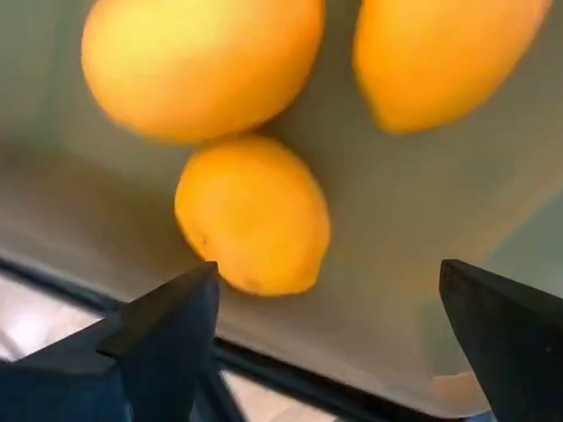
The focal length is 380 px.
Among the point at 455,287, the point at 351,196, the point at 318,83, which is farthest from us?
the point at 351,196

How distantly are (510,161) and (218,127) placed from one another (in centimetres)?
14.4

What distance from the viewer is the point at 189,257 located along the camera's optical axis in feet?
0.602

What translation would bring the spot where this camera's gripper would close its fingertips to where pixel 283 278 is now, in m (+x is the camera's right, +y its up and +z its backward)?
(-0.013, -0.008, -0.048)

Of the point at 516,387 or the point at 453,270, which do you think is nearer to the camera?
the point at 516,387

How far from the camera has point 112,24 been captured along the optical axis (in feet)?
0.366

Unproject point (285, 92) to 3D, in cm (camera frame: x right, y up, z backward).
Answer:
(0.1, 4.0, -12.9)

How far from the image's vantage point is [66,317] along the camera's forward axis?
231mm

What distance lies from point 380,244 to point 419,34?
125 millimetres

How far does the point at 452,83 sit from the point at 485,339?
76mm

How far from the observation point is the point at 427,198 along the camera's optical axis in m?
0.195

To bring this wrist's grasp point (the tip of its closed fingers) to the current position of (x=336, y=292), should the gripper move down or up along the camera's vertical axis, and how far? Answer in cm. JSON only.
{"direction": "down", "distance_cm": 2.6}

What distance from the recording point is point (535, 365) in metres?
0.067

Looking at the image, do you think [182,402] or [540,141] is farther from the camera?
[540,141]

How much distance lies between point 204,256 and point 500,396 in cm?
11.6

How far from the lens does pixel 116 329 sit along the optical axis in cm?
6.6

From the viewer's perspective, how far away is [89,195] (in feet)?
0.608

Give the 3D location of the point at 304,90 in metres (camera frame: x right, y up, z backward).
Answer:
(0.010, 0.053, -0.167)

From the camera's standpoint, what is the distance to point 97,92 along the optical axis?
0.403ft

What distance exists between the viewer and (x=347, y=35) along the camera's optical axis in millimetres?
154

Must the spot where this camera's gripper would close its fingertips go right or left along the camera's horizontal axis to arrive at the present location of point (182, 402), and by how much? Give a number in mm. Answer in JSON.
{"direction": "left", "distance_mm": 35}

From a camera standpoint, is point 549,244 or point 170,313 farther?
point 549,244

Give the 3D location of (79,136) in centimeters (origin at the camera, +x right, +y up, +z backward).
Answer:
(-9.7, 3.6, -18.4)

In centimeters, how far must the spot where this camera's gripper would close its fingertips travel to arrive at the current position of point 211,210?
5.9

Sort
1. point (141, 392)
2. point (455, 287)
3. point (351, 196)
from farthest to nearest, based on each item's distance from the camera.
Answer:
1. point (351, 196)
2. point (455, 287)
3. point (141, 392)

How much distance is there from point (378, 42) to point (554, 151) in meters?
0.125

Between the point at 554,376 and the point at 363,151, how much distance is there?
132 mm
